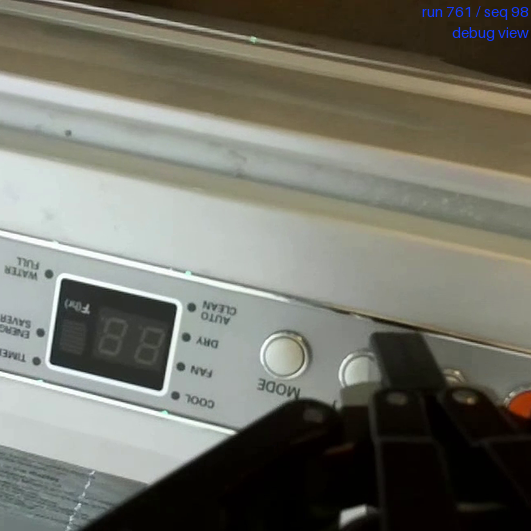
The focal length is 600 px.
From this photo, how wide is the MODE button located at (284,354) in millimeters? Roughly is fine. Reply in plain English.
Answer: 15 mm, roughly.
